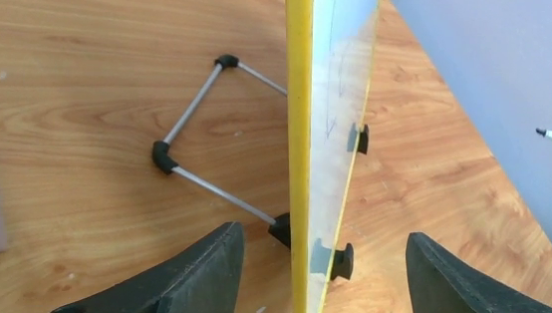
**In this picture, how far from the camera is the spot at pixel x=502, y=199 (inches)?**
It's 24.8in away.

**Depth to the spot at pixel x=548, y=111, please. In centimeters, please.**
Its depth is about 69.9cm.

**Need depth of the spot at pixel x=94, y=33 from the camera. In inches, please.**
Close to 13.6in.

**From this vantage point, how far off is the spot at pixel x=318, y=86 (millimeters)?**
Somewhere near 134mm.

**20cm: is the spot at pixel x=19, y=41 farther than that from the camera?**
Yes.

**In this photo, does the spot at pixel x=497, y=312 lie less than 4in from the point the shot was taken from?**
Yes.

